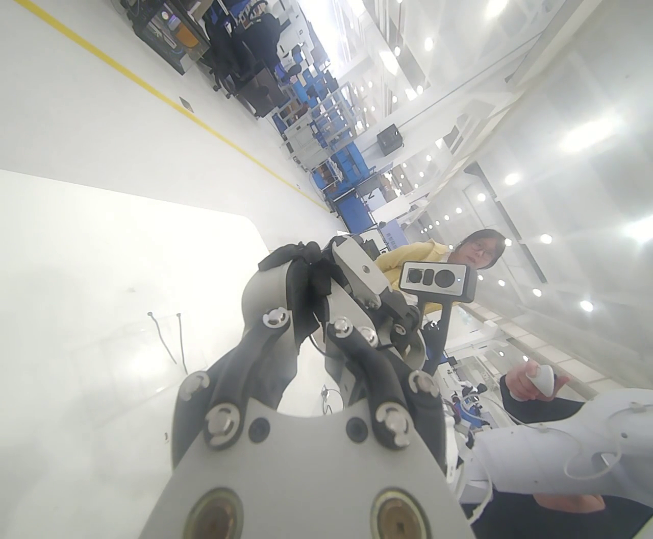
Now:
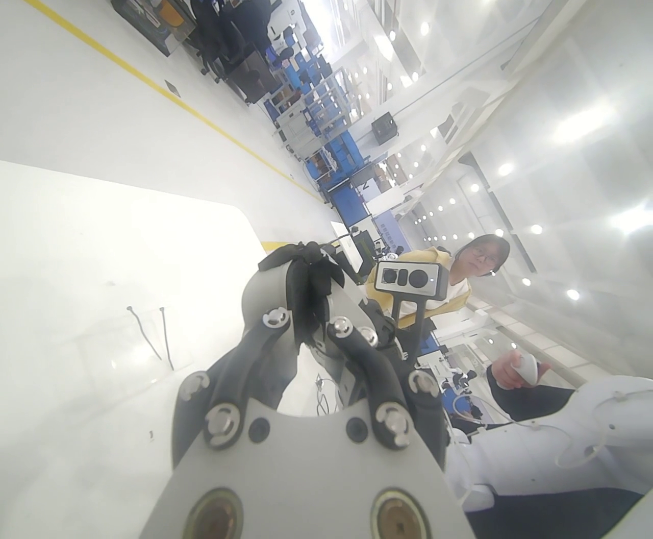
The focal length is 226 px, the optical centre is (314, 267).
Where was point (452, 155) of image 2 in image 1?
[458, 165]
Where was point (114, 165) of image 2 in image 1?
[130, 177]
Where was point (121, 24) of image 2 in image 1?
[140, 46]
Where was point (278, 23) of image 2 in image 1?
[287, 42]
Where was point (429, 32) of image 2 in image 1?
[433, 48]
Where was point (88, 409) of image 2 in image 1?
[108, 410]
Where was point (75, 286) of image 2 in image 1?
[98, 292]
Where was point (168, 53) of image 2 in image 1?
[183, 71]
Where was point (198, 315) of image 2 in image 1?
[210, 321]
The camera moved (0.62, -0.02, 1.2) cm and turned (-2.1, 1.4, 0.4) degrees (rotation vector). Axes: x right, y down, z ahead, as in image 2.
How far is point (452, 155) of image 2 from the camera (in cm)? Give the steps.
Same point in image 1: (458, 165)
Lens distortion: small
Corrected for the turn = (458, 165) rotated by (2.1, -1.4, -0.4) degrees = (452, 156)
Disparity in y = 156 − 155 = 1 px, too small to triangulate
Depth ≈ 856.7 cm
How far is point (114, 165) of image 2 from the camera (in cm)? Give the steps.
Same point in image 1: (130, 177)
Lens distortion: small
Corrected for the turn = (130, 177) rotated by (2.1, -1.4, -0.4) degrees = (117, 167)
Disparity in x = 117 − 114 = 3 px, too small to triangulate
Depth ≈ 122.9 cm
